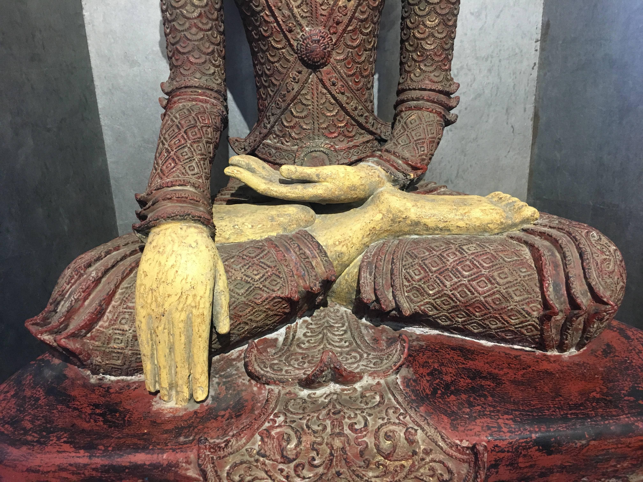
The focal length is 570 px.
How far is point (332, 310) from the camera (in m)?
0.84
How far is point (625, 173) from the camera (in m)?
1.02
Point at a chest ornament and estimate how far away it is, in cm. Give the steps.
Location: (315, 48)
Edges: (312, 69), (317, 28)
Size in pixels = sqrt((317 - 312)**2 + (69 - 28)**2) = 41 px
Actual size ~ 6.3 cm
Distance from the camera = focal length * actual size / size in pixels = 570 * 6.3 / 41 = 87.6 cm
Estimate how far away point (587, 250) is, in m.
0.73
